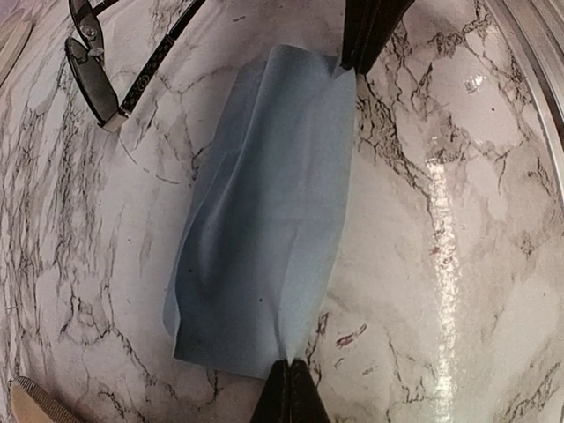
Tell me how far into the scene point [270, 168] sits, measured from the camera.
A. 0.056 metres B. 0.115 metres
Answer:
B
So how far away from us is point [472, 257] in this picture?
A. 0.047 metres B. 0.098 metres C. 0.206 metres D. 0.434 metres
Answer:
B
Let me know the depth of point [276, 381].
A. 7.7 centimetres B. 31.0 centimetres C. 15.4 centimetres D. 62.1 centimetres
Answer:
A
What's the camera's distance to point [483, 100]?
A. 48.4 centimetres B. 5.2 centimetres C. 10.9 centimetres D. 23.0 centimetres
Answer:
C
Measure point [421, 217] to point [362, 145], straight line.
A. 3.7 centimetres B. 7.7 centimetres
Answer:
A
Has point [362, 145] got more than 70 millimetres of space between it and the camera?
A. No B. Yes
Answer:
B
